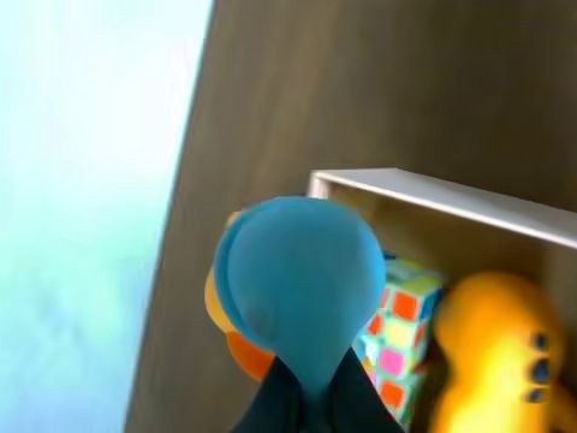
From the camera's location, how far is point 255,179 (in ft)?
1.209

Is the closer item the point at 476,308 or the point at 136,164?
the point at 476,308

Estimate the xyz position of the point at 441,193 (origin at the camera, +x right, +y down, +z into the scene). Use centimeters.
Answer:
(8.4, -1.3, 20.8)

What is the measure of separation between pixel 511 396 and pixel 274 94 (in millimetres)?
281

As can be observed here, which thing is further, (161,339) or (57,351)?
(161,339)

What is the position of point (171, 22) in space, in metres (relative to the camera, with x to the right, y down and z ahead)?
(-0.110, -0.184, 0.377)

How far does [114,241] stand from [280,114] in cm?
23.8

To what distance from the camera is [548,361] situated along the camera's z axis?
19.1 centimetres

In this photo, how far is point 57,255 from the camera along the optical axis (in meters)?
0.402

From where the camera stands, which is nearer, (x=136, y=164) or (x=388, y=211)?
(x=388, y=211)

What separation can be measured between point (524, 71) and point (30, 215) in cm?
40.8

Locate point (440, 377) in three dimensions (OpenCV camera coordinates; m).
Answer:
(0.100, 0.106, 0.248)

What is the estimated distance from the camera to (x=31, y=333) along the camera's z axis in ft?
1.381

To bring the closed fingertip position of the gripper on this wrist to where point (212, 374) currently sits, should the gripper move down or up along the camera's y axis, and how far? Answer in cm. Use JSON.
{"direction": "down", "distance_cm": 14.4}

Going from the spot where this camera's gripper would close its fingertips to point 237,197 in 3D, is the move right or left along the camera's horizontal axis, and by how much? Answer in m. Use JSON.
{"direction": "left", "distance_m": 0.055}

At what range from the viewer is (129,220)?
44.4cm

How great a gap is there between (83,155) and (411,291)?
1.047 feet

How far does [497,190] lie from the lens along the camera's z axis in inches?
9.28

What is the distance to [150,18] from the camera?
1.189 ft

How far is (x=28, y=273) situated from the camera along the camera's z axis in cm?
39.0

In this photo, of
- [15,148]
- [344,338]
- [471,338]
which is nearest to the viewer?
[344,338]

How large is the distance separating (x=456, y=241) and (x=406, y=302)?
64 mm

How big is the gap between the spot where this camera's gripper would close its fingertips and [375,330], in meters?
0.154

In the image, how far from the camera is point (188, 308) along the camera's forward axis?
0.460 m

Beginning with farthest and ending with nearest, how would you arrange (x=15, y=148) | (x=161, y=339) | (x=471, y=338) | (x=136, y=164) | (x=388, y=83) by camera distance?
(x=161, y=339), (x=136, y=164), (x=15, y=148), (x=388, y=83), (x=471, y=338)

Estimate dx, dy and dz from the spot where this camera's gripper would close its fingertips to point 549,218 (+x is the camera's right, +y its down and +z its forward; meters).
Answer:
(0.120, -0.033, 0.083)

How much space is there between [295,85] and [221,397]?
34.0 centimetres
